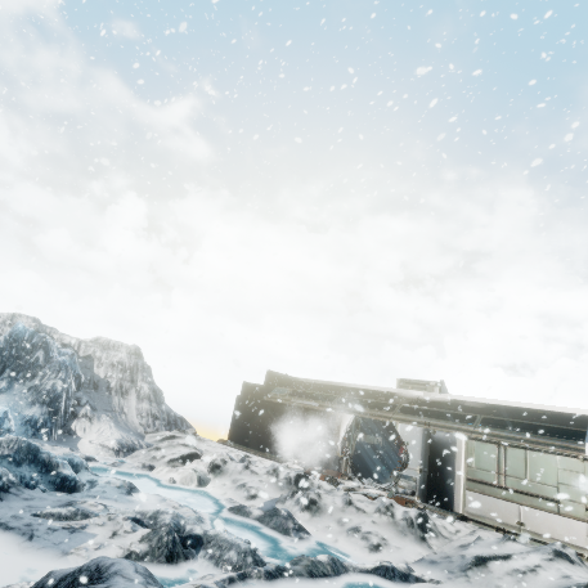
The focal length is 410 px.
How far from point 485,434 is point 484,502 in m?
2.33

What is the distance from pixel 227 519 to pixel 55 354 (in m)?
16.0

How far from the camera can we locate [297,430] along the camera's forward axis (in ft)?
72.7

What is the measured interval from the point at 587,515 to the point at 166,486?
13882 millimetres

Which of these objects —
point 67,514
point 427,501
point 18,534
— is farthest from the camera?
point 427,501

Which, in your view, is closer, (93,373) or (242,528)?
(242,528)

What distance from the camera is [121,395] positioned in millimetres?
24540

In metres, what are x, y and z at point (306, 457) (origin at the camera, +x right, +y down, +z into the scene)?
(0.56, 8.12, 21.22)

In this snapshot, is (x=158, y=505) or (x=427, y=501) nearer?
(x=158, y=505)

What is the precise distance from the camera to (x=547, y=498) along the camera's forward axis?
46.5ft

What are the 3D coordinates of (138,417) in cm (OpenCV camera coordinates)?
(-912, 714, 2402)

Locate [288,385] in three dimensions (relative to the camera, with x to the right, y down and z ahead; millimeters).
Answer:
(-430, 5829, 26923)

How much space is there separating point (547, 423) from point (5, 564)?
54.4ft

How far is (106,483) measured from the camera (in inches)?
513

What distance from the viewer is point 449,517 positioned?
15.3 metres

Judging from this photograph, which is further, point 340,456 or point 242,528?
point 340,456

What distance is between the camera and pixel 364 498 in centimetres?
1686

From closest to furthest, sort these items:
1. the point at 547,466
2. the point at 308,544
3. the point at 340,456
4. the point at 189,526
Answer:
the point at 189,526 → the point at 308,544 → the point at 547,466 → the point at 340,456

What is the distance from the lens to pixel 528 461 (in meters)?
14.8

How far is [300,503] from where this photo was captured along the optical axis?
14.7 m

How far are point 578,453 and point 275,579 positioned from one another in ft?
35.9

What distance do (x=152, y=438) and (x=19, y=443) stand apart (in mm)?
11484

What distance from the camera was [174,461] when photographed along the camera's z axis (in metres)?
18.3
